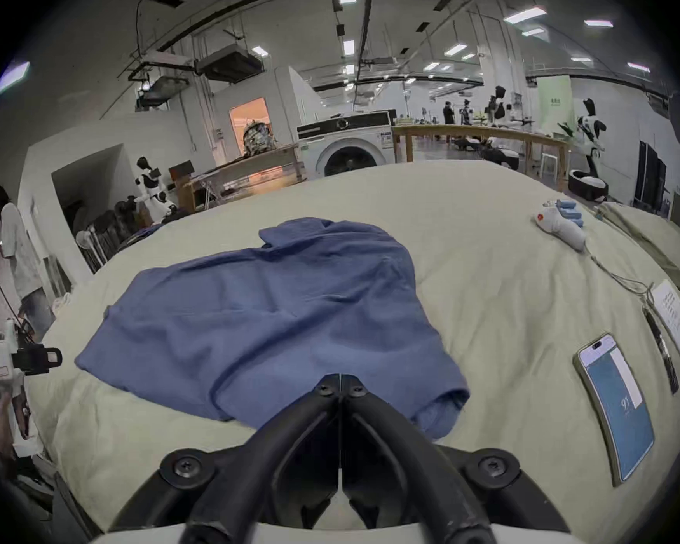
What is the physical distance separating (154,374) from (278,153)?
1.494m

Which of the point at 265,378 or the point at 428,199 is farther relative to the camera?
the point at 428,199

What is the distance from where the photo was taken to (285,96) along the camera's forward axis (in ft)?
15.088

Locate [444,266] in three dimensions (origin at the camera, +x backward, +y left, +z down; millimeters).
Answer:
(-265, -134, -8)

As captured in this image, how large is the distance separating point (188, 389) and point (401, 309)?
24.5cm

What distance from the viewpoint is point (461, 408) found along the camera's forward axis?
12.7 cm

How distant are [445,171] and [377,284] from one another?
0.669 m

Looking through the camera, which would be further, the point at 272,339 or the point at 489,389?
the point at 272,339

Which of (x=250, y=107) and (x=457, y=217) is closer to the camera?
(x=457, y=217)

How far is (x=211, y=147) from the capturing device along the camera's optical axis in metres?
4.687

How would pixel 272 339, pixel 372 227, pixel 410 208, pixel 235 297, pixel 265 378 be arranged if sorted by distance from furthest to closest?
pixel 410 208 > pixel 372 227 > pixel 235 297 > pixel 272 339 > pixel 265 378

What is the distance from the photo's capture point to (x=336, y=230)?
0.348m

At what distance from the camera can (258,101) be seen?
464.9 centimetres

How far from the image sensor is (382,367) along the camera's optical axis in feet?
0.554

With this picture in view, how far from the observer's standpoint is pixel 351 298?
0.783ft

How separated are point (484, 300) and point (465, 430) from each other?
140mm

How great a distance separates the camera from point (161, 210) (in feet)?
9.662

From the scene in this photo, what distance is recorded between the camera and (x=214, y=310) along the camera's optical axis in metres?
0.272

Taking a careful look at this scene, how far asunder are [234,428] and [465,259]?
32.8 cm

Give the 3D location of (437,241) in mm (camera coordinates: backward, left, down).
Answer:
(-316, -150, -48)

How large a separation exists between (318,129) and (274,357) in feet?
4.535

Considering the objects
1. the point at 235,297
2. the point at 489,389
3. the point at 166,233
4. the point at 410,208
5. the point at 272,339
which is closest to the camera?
the point at 489,389

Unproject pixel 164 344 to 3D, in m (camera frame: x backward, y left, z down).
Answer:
(-0.233, 0.246, 0.099)
